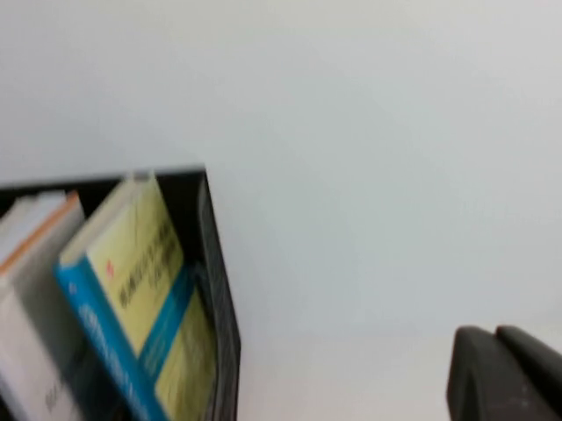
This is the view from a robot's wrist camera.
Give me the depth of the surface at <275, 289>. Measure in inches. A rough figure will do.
Roughly 26 in.

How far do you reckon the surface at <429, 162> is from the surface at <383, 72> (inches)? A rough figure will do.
Roughly 4 in.

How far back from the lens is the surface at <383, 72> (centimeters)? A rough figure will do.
Roughly 51 cm.

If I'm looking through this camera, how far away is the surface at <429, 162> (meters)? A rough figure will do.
Roughly 0.56 m.

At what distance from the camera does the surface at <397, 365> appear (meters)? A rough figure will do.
Roughly 0.63 m.

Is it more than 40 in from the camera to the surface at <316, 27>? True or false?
False.

